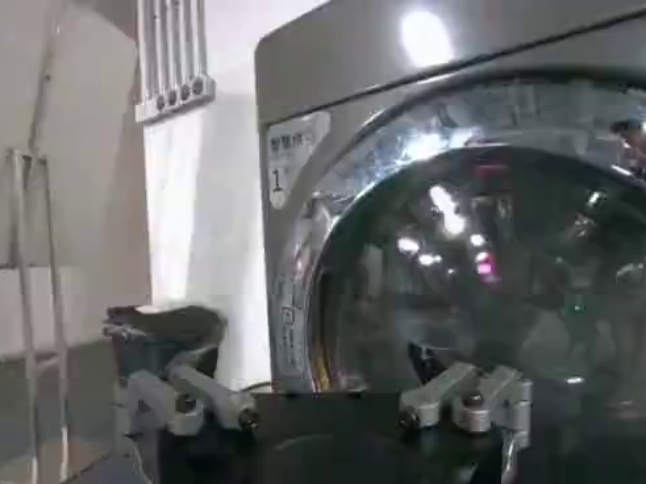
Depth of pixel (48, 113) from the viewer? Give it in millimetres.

Approximately 929 mm.

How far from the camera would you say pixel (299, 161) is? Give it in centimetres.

Approximately 62.2 cm.

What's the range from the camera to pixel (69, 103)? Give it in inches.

Approximately 37.7 in.

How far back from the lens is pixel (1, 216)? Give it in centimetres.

Approximately 89.1 cm.

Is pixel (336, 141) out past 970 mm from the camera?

No.

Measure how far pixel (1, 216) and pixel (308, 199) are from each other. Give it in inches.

Approximately 28.6 in.

